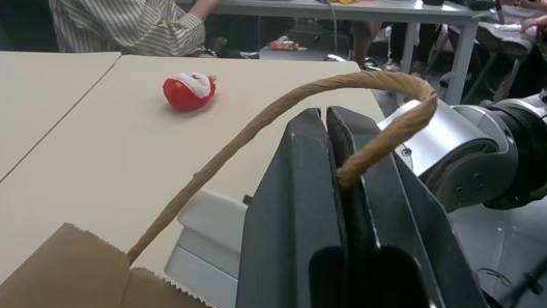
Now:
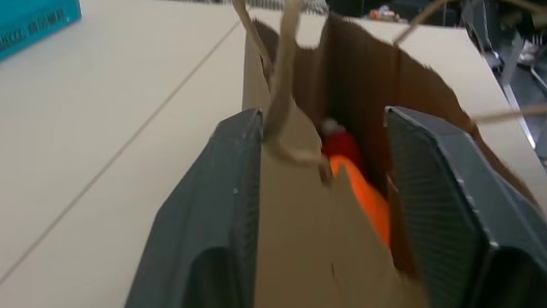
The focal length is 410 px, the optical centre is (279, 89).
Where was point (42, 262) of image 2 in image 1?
out of view
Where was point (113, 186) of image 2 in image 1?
out of view
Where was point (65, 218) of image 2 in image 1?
out of view
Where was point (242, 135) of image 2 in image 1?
on the gripper
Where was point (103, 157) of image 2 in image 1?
out of view
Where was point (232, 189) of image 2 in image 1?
on the gripper
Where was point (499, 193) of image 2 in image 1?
on the gripper
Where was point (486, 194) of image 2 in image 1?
on the gripper
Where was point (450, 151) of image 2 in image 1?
on the gripper
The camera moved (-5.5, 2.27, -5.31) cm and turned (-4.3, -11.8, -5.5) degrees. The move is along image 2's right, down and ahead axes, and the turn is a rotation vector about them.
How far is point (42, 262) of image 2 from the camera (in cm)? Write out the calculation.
Same point in image 1: out of view, so can't triangulate
Depth by eye ≈ 27.8 cm
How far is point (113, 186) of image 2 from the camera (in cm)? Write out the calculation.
Same point in image 1: out of view, so can't triangulate
Depth by eye ≈ 34.3 cm
